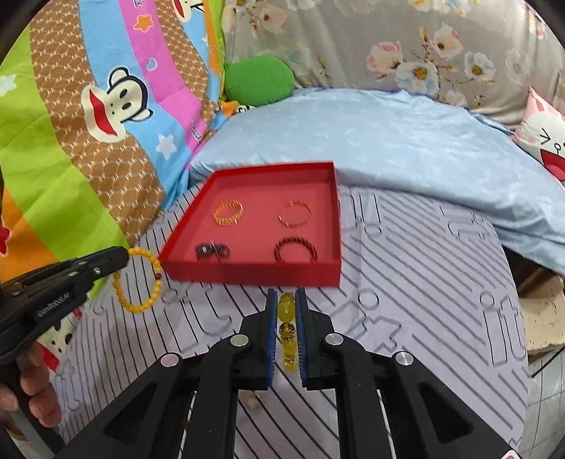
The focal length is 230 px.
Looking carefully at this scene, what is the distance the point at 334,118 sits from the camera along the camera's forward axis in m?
0.638

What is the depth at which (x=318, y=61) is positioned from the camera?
87.2 cm

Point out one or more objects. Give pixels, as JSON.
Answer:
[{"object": "yellow bead bracelet", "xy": [286, 313]}]

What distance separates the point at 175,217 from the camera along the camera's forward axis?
42.9 cm

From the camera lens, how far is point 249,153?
502mm

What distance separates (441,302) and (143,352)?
384mm

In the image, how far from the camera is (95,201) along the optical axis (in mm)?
330

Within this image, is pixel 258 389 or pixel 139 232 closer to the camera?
pixel 258 389

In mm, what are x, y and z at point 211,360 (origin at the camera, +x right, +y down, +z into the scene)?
(-25, 44, 66)

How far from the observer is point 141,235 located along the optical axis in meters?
0.412

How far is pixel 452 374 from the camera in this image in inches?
5.86

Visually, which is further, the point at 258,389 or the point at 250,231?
the point at 250,231

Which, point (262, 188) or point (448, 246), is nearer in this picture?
point (448, 246)

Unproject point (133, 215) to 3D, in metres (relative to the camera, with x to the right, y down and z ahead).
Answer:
(-0.300, -0.031, 0.387)

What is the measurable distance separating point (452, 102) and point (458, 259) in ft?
3.347

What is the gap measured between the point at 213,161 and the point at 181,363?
1.700 feet

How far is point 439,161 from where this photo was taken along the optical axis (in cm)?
40.1

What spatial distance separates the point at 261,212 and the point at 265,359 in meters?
0.331
